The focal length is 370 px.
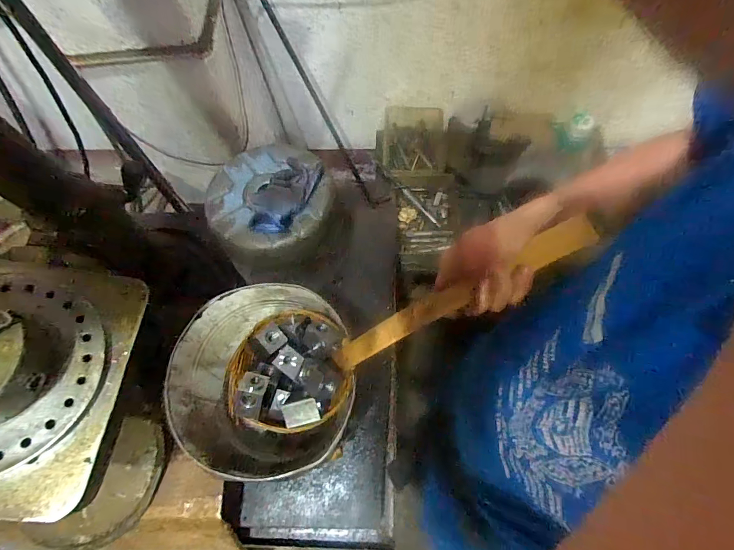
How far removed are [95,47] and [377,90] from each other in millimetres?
761

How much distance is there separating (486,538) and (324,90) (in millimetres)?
1237

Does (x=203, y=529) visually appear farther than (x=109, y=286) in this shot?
Yes

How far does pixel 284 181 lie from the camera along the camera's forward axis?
1.989ft

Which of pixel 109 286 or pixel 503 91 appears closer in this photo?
pixel 109 286

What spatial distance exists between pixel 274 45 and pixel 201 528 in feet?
3.77

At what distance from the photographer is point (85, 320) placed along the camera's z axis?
17.09 inches

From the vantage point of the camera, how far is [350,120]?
133.1cm

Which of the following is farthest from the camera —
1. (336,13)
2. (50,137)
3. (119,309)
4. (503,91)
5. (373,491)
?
(50,137)

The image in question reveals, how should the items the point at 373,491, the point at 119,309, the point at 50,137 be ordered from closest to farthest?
the point at 119,309
the point at 373,491
the point at 50,137

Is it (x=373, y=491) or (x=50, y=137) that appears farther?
(x=50, y=137)

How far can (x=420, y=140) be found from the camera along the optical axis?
1.19m

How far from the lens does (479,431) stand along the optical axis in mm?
364

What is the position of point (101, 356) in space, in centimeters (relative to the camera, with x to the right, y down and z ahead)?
(-30.4, 9.3, 42.3)

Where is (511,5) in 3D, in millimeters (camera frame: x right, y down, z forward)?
(370, -690, 946)

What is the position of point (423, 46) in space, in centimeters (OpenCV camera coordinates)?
(16.5, -67.1, 108.9)

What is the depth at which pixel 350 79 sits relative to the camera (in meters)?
1.18

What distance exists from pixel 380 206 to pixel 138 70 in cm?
65.3

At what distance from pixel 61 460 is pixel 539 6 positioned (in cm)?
129.1

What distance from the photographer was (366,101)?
1262 mm

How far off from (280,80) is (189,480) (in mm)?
1106

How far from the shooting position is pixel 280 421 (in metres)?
0.42

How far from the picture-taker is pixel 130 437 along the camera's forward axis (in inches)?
20.99
